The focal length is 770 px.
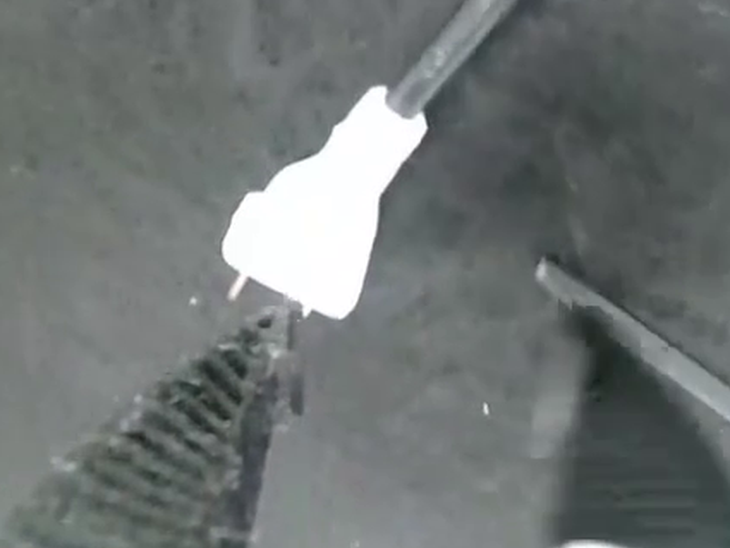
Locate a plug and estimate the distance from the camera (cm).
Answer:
(313, 231), 13.4 cm

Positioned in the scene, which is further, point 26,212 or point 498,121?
point 26,212

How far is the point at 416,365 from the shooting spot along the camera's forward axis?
158 mm

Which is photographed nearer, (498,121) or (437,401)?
(498,121)

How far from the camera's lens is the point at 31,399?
18.4 cm

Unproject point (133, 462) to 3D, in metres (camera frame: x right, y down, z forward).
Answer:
(-0.028, 0.023, 0.096)

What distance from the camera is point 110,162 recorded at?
0.433 feet

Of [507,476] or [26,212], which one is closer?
[26,212]

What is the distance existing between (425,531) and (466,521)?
12 millimetres

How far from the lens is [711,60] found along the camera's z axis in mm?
107

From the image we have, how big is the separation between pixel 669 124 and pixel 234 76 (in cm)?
6.6

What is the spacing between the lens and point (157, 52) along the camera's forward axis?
0.382 feet

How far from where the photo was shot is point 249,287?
149 mm

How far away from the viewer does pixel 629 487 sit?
9.1 centimetres

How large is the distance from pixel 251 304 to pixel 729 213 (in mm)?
87

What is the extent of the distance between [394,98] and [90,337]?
0.292 ft

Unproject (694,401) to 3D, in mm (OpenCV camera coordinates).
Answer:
(66, 25, 155)

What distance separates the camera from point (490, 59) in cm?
11.0
